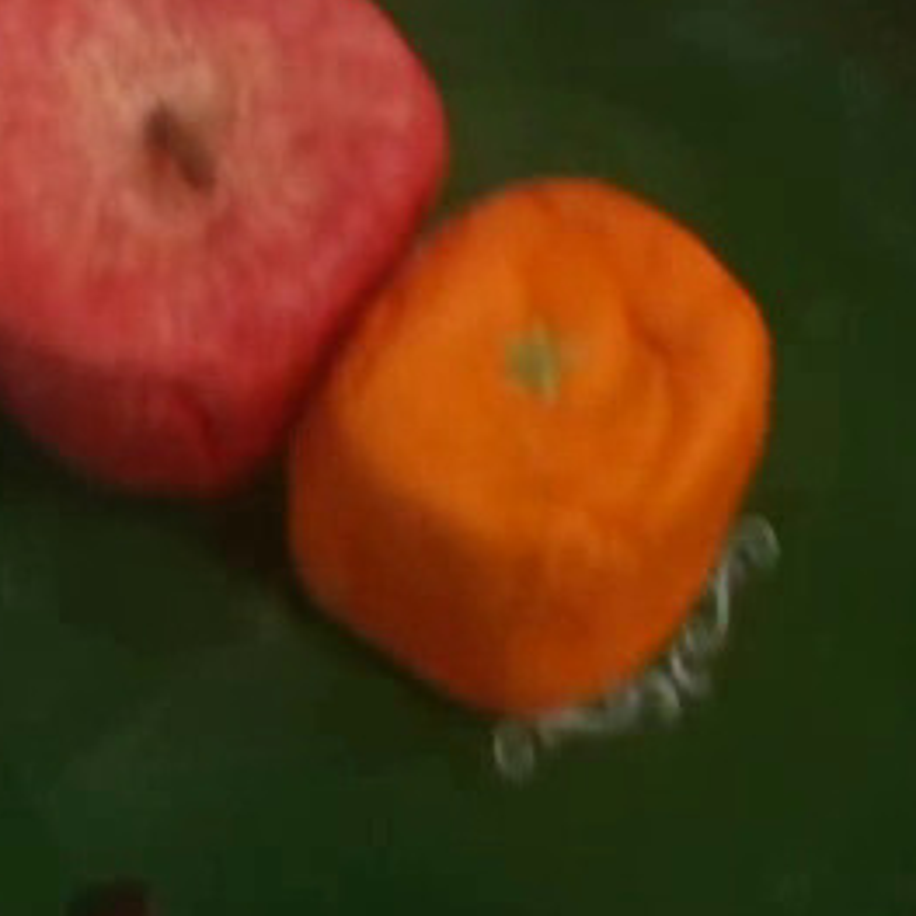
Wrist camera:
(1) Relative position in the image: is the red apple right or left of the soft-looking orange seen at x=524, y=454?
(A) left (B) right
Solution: A
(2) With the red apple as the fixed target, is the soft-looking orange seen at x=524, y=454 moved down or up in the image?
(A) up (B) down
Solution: A
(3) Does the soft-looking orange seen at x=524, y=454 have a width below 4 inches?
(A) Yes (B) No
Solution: A
